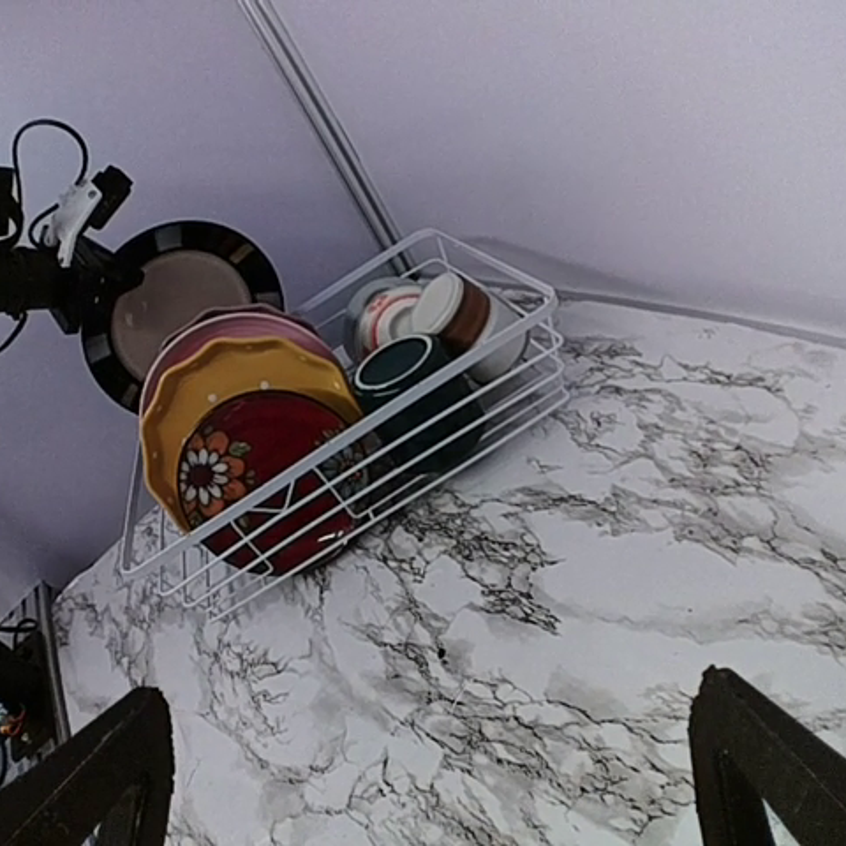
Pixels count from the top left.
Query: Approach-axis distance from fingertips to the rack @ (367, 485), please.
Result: 337 mm
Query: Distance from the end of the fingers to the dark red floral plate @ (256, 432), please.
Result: 408 mm
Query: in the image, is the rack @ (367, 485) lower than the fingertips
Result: no
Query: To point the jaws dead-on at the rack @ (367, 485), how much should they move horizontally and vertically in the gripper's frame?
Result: left 44 mm / down 169 mm
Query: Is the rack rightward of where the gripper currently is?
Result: no
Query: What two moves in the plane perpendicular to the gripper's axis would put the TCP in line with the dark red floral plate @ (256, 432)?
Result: left 134 mm / down 135 mm
